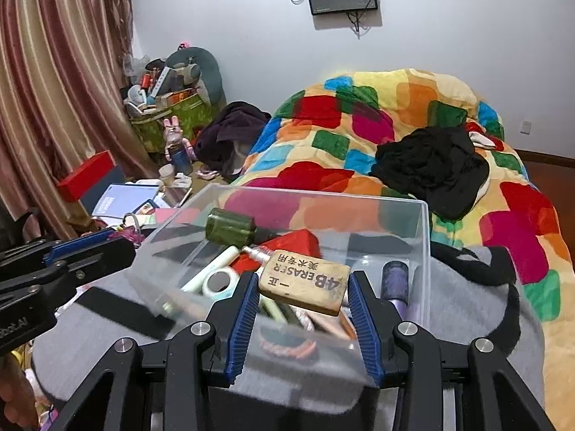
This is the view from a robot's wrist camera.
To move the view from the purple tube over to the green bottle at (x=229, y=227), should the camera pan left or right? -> left
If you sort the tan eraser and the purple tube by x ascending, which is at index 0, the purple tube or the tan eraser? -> the tan eraser
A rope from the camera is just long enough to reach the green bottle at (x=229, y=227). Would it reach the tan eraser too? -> yes
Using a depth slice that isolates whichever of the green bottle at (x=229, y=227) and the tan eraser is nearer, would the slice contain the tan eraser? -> yes
